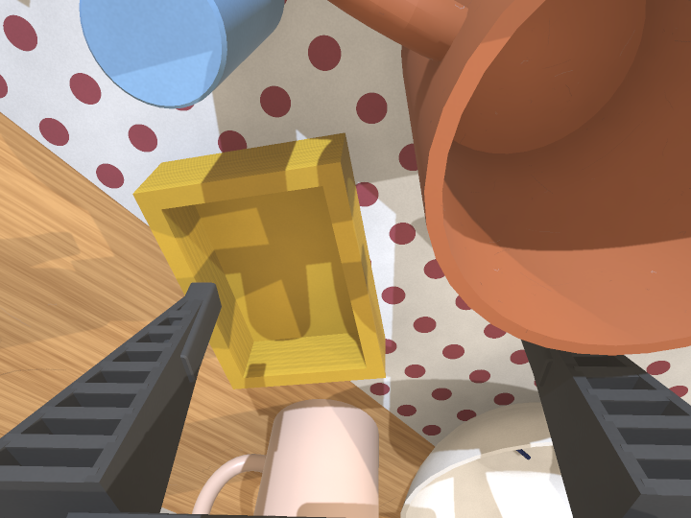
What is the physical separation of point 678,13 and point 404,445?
0.269 meters

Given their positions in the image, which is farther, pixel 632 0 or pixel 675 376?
pixel 675 376

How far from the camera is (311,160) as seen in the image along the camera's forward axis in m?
0.163

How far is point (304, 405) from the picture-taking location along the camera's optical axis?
0.919 ft

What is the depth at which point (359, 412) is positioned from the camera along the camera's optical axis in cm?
28.2

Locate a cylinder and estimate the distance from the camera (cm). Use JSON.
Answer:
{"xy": [175, 43], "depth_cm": 9.5}

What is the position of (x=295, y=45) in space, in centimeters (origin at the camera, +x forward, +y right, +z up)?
(16.2, -1.8, 7.6)

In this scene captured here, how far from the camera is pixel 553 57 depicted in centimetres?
15.5

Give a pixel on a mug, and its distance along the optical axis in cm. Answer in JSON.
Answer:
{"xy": [555, 161], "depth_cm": 16.2}

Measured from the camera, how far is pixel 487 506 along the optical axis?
0.311m

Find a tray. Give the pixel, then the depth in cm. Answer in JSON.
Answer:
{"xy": [274, 259], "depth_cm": 21.5}

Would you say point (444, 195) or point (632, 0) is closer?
point (444, 195)

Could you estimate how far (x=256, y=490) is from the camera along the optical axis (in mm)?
354

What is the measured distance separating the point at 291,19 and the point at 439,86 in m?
0.103

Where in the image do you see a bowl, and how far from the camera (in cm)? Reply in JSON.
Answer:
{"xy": [491, 476], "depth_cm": 31.0}

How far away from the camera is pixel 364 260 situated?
19.1 cm

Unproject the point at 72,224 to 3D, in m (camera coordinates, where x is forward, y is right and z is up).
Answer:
(0.215, -0.129, 0.016)

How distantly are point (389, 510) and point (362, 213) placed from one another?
273 mm

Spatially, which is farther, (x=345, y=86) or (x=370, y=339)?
(x=370, y=339)

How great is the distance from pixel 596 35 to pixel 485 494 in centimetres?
28.6

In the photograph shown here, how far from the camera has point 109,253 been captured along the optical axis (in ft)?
0.734
